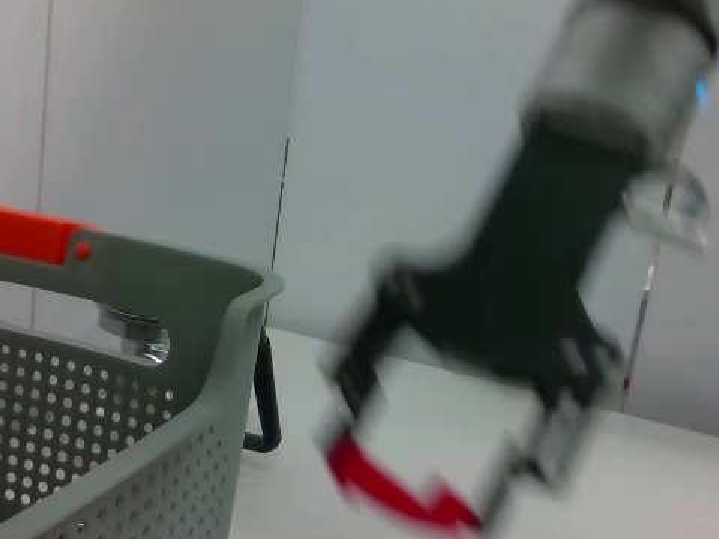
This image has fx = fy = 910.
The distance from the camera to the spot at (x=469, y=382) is 91 cm.
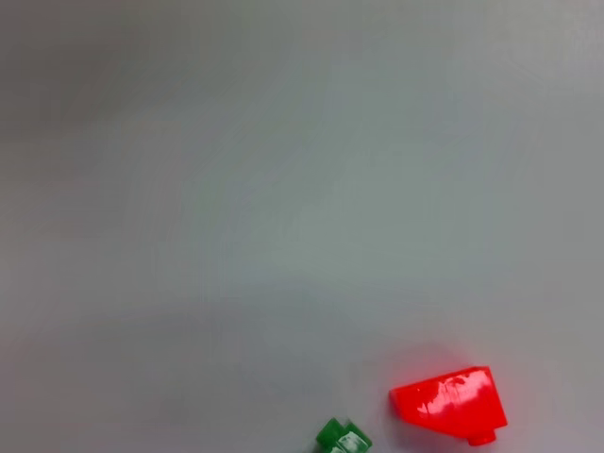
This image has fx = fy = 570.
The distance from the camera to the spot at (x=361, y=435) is 19 cm.
